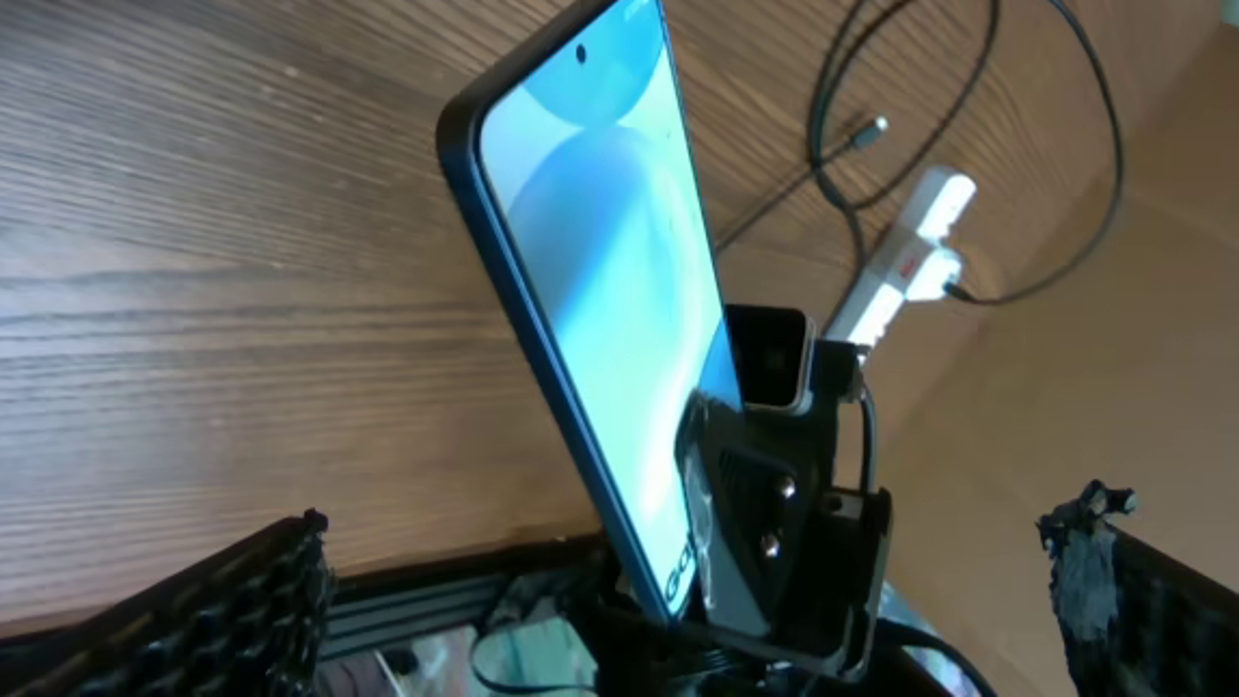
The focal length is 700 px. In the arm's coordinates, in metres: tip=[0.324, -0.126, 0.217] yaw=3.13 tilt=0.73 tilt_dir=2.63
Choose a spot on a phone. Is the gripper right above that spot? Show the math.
Phone: pixel (564, 147)
Going straight down, the gripper lands at: (230, 15)
Offset right in the image ~ 0.027 m
Offset up in the image ~ 0.021 m (as if seen from straight overhead; perspective puts the point's pixel below the landing spot)
Image right, in the arm's axes = (cos(yaw), sin(yaw)) = (cos(3.13), sin(3.13)) = (-1.000, 0.012)
Image up, in the arm's axes = (-sin(yaw), cos(yaw)) = (-0.012, -1.000)
Move = offset right * image right + offset up * image up = 0.027 * (-1.000, 0.012) + 0.021 * (-0.012, -1.000) = (-0.027, -0.021) m
Goal = tip + move = (0.324, -0.126) + (-0.027, -0.021) = (0.297, -0.147) m
Length of the move = sqrt((-0.027)**2 + (-0.021)**2) = 0.034 m
Lined up (within 0.02 m)? 0.034 >= 0.02, so no
